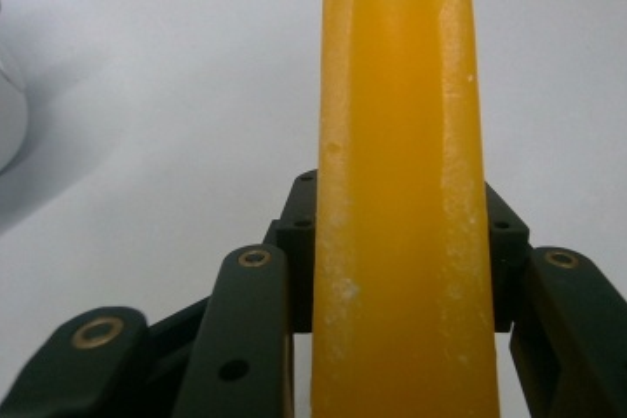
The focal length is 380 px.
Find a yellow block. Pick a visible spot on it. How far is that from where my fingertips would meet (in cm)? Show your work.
Where the fingertips would meet: pixel (379, 192), depth ≈ 10.8 cm
Yellow block: pixel (404, 350), depth ≈ 6.8 cm
Forward = object depth − fingertip depth = 6.8 − 10.8 = -4.0 cm
Right of the fingertips ≈ 0.3 cm
Down from the fingertips ≈ 3.0 cm
Distance = √(forward² + right² + down²) = √((-4.0)² + 0.3² + 3.0²) = 5.0 cm
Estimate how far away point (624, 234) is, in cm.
21.1
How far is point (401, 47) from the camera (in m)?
0.08
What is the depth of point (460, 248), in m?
0.07
